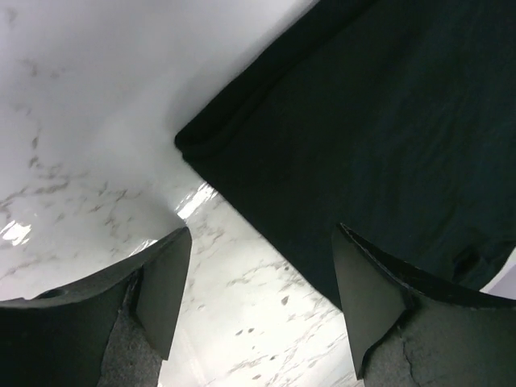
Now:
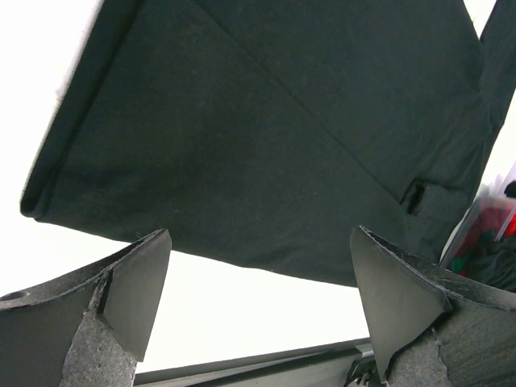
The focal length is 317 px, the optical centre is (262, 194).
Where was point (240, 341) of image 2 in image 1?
out of view
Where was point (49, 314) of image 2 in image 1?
on the gripper
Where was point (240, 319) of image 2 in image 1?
out of view
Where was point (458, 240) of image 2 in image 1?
hidden
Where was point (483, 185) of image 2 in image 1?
hidden
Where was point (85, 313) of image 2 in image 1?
on the gripper
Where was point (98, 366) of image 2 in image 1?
on the gripper
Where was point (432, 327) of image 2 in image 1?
on the gripper
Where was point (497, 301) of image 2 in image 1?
on the gripper
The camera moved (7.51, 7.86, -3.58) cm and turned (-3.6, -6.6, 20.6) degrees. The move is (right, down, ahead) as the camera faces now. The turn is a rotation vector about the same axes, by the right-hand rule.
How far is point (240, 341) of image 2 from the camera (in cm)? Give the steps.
Same point in image 1: out of view, so can't triangulate
Depth ≈ 35.6 cm
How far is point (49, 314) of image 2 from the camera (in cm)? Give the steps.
Same point in image 1: it moves with the camera, so can't triangulate
Depth ≈ 6.5 cm
